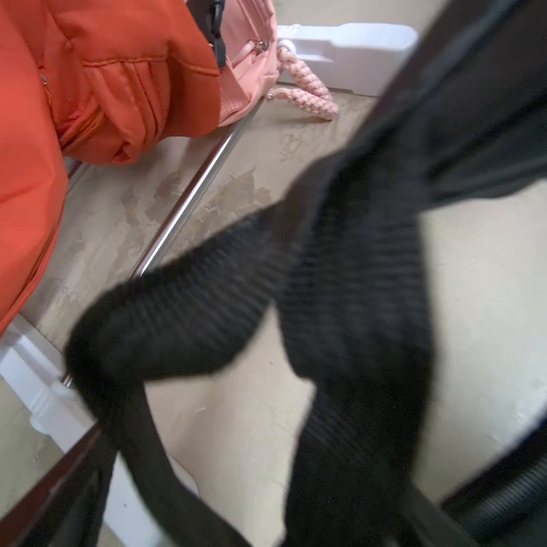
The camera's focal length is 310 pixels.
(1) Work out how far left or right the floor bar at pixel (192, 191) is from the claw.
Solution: 3.7 centimeters left
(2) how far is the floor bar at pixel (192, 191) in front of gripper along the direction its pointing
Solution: 24.6 centimeters
